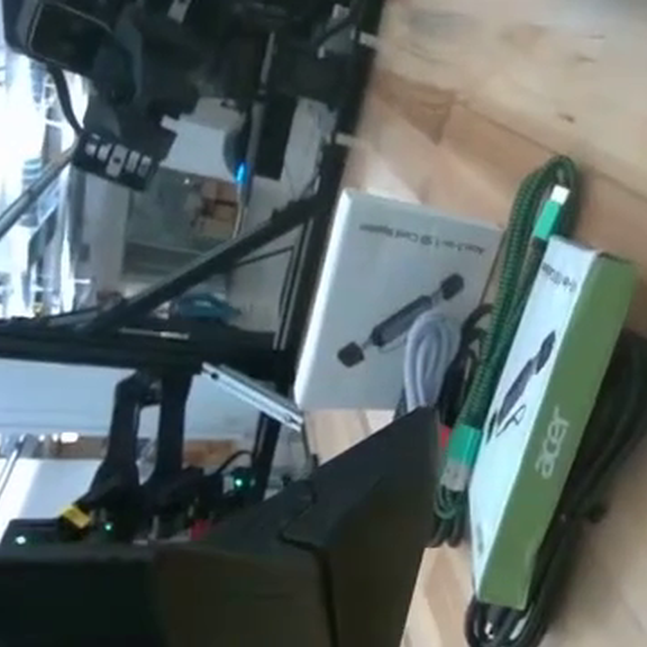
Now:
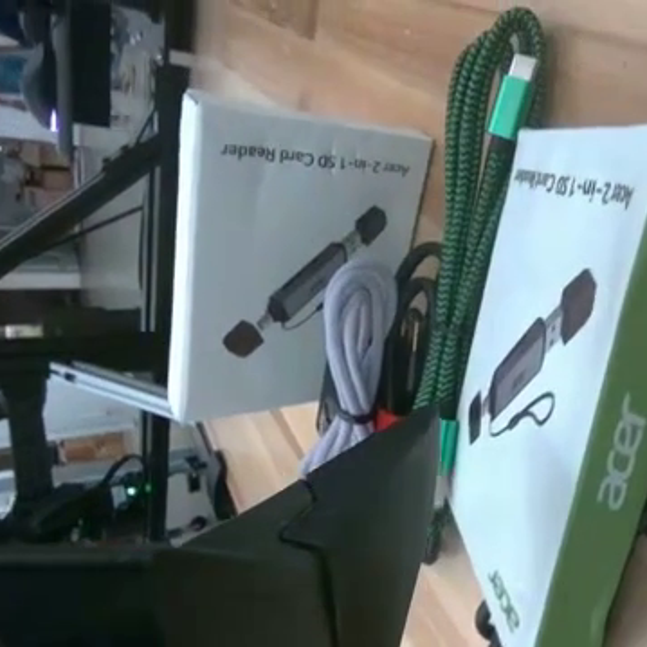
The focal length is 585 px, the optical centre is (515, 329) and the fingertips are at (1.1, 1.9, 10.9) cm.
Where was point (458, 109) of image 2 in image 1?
[516, 216]
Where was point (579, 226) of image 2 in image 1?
[557, 304]
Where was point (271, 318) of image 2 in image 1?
[372, 342]
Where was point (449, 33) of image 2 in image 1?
[523, 158]
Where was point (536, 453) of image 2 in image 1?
[511, 443]
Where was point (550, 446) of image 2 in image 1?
[517, 438]
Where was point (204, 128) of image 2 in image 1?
[351, 213]
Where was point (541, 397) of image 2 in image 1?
[520, 408]
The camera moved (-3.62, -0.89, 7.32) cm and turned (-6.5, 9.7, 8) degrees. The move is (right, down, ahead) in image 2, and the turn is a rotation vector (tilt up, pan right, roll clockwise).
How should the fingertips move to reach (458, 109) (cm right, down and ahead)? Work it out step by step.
Same point in image 1: (516, 216)
Lens distortion: small
Corrected for the turn = (516, 216) rotated by (6.5, -9.7, -8) degrees = (393, 151)
Disparity in x = 393 - 458 = -65 px
Pixels from centre = 393 - 515 = -122 px
Depth = (focal length * move right - pixels from centre * move ahead) / disparity = (585 * (-3.62) - (-122) * 7.32) / (-65) = (-2117.7 - (-893.04)) / (-65) = -1224.66 / (-65) = 18.8 cm
Right of the camera = (x - centre x) * depth / focal length = (458 - 515) * 18.8 / 585 = -1.8 cm
Down from the camera = (y - centre y) * depth / focal length = (109 - 329) * 18.8 / 585 = -7.1 cm
Offset = (right, down, depth) - fingertips = (-1.8, -7.1, 18.8) - (1.1, 1.9, 10.9) = (-2.9, -9.0, 7.9) cm
Would the fingertips close on that exact spot? no
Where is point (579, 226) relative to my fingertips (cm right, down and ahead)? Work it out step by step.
Same point in image 1: (557, 304)
Lens distortion: small
Corrected for the turn = (557, 304) rotated by (6.5, -9.7, -8) degrees = (449, 238)
Disparity in x = 449 - 579 = -130 px
Pixels from centre = 449 - 515 = -66 px
Depth = (focal length * move right - pixels from centre * move ahead) / disparity = (585 * (-3.62) - (-66) * 7.32) / (-130) = (-2117.7 - (-483.12)) / (-130) = -1634.58 / (-130) = 12.6 cm
Right of the camera = (x - centre x) * depth / focal length = (579 - 515) * 12.6 / 585 = 1.4 cm
Down from the camera = (y - centre y) * depth / focal length = (226 - 329) * 12.6 / 585 = -2.2 cm
Offset = (right, down, depth) - fingertips = (1.4, -2.2, 12.6) - (1.1, 1.9, 10.9) = (0.3, -4.1, 1.7) cm
Would the fingertips close on that exact spot? no
